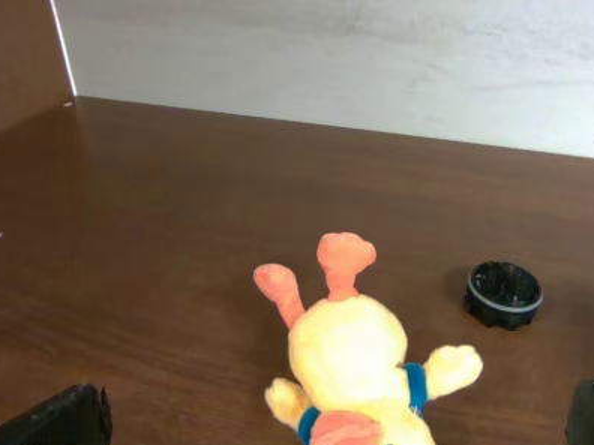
If this photo were rotated 90 degrees clockwise, would the small black round cap near column 506, row 295 end up nearer the top or bottom? -> Bottom.
Suppose the yellow plush duck and the small black round cap near column 506, row 295 swapped spots. In the image, which side of the small black round cap near column 506, row 295 would the yellow plush duck then be on: left or right? -> Right.
Rebuilding this photo as paper cutout layers, should the yellow plush duck be placed behind the small black round cap near column 506, row 295? -> No.
Would the small black round cap near column 506, row 295 take up less of the picture if it were relocated to the yellow plush duck's position? -> No.
